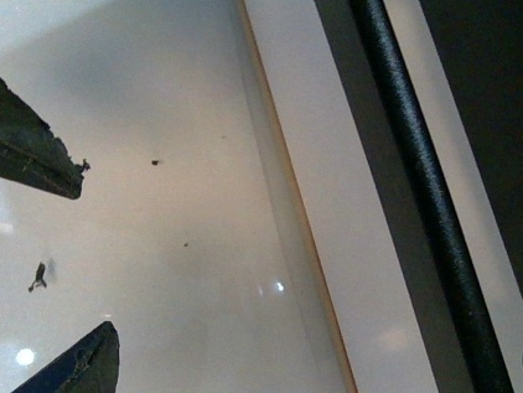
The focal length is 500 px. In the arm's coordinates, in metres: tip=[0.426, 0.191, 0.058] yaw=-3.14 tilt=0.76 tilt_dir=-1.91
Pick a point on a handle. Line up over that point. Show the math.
Handle: pixel (418, 180)
Going straight down, the gripper lands at: (207, 334)
Error right in the picture ≈ 0.007 m
Error up in the picture ≈ 0.028 m
Picture right, in the arm's axes = (cos(yaw), sin(yaw)) = (cos(-3.14), sin(-3.14)) = (-1.000, -0.002)
Picture up, in the arm's axes = (-sin(yaw), cos(yaw)) = (0.002, -1.000)
Move = error right · picture right + error up · picture up = 0.007 · (-1.000, -0.002) + 0.028 · (0.002, -1.000) = (-0.007, -0.028) m
Goal = tip + move = (0.426, 0.191) + (-0.007, -0.028) = (0.419, 0.163) m
Distance to move = √((-0.007)² + (-0.028)²) = 0.029 m
Lined up before moving (within 0.02 m)? 0.029 ≥ 0.02, so no
